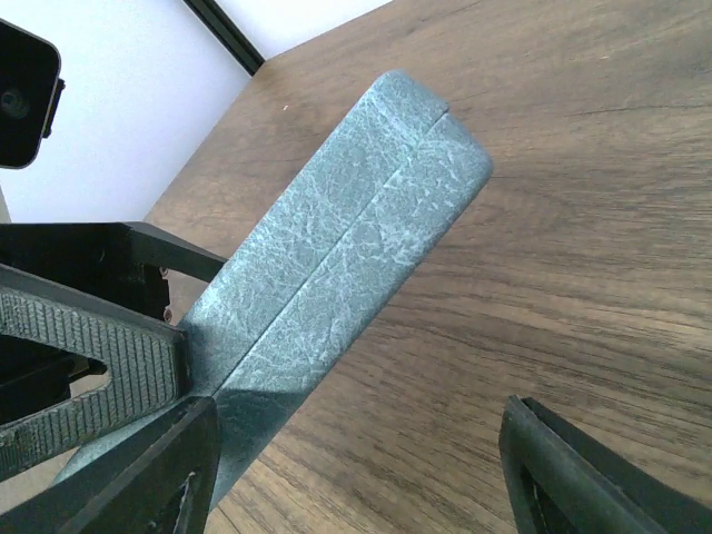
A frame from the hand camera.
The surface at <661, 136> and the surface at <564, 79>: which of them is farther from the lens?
surface at <564, 79>
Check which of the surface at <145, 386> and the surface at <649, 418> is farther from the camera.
surface at <649, 418>
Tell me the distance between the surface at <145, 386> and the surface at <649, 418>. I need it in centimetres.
14.8
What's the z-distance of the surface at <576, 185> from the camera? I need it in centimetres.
20.6
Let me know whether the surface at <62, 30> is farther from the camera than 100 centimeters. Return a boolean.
False
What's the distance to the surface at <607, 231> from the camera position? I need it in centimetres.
18.3
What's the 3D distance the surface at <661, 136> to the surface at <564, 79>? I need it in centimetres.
8.1
